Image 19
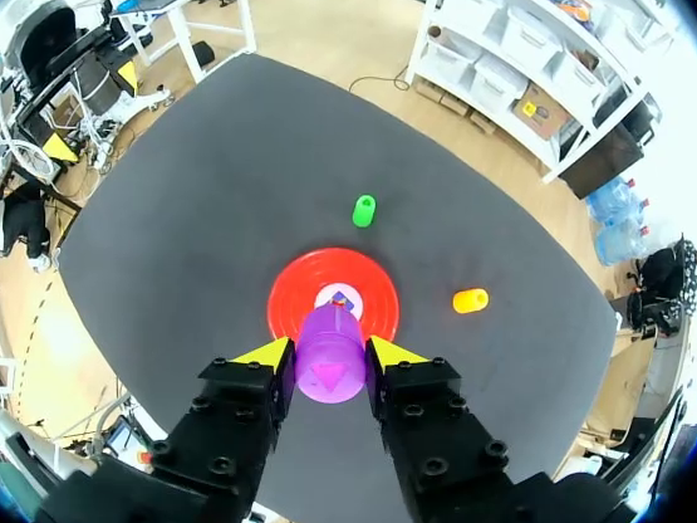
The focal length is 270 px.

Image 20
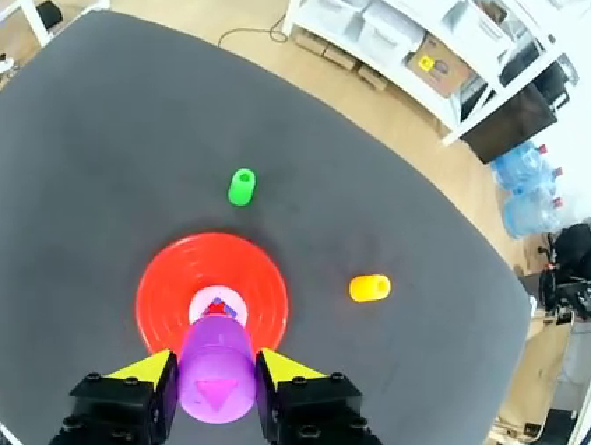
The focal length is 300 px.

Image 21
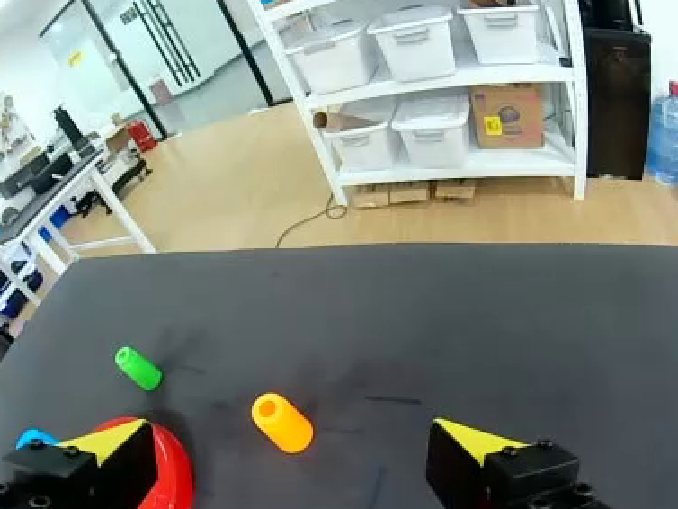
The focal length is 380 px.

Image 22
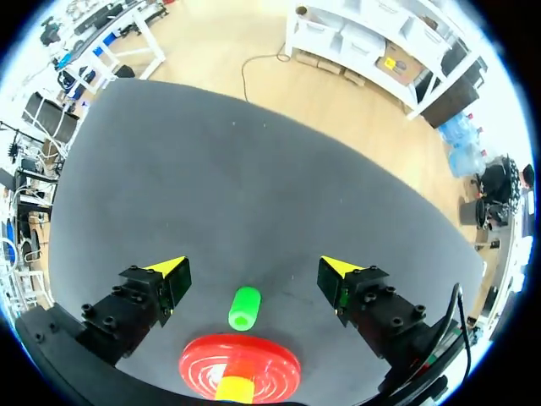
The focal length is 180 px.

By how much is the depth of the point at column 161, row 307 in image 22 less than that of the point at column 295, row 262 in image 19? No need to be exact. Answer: 0.28 m.
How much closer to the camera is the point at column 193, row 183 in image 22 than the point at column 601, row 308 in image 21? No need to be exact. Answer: 0.09 m.
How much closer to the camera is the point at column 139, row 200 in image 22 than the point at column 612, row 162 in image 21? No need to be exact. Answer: 1.07 m.
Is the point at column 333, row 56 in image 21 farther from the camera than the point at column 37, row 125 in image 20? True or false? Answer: True.
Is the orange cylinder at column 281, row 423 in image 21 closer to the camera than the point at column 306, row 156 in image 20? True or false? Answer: True.
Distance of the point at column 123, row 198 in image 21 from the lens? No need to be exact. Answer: 3.16 m.
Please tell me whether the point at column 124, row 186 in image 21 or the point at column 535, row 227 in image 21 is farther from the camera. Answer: The point at column 124, row 186 in image 21.
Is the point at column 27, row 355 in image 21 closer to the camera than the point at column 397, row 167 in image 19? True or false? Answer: False.
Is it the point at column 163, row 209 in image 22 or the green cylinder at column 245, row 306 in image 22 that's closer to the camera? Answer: The green cylinder at column 245, row 306 in image 22.
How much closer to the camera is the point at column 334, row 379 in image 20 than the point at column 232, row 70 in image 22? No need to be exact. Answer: 0.99 m.
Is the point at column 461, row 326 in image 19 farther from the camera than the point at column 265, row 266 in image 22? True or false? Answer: True.
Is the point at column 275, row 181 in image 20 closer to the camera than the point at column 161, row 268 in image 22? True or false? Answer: False.
